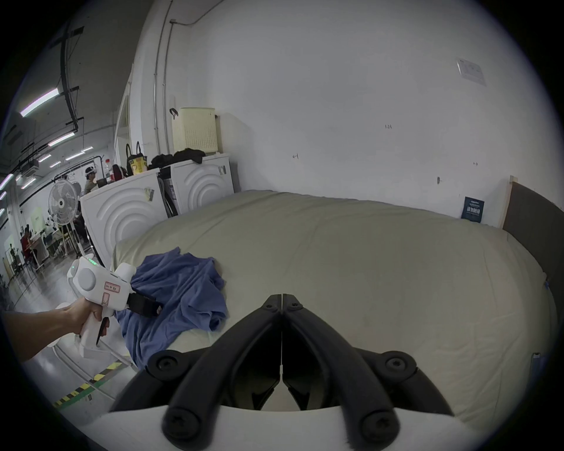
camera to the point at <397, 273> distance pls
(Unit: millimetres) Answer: 358
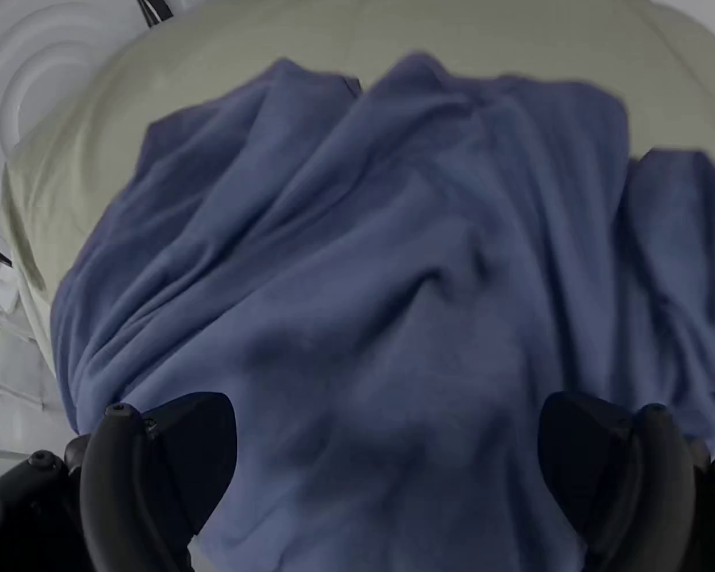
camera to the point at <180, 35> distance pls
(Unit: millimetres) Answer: 343
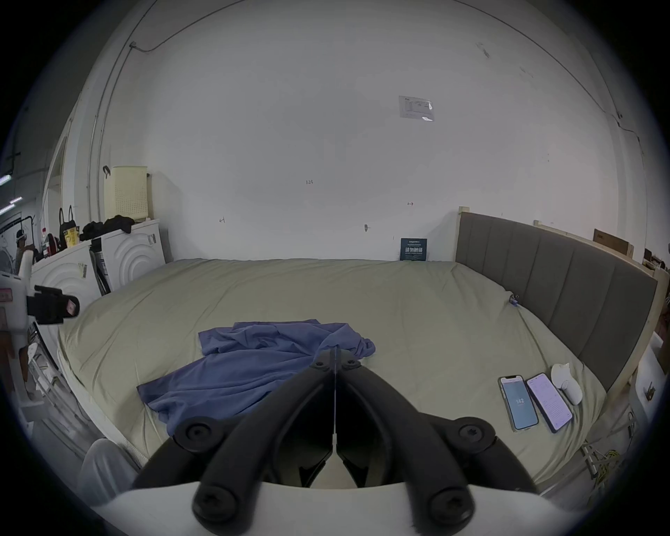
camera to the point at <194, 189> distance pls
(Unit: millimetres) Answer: 1171
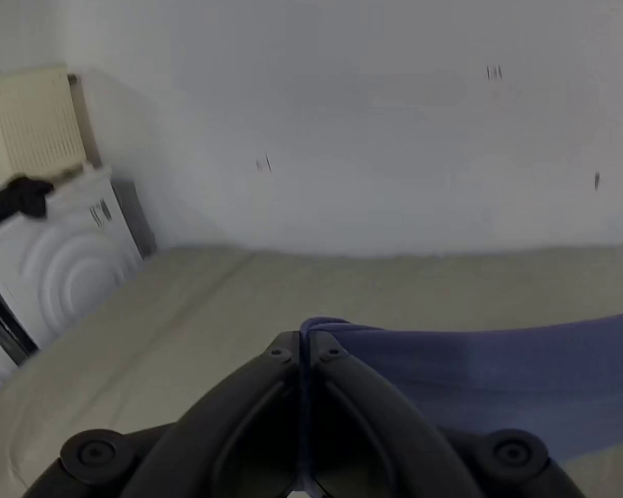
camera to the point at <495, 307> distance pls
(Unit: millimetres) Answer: 476
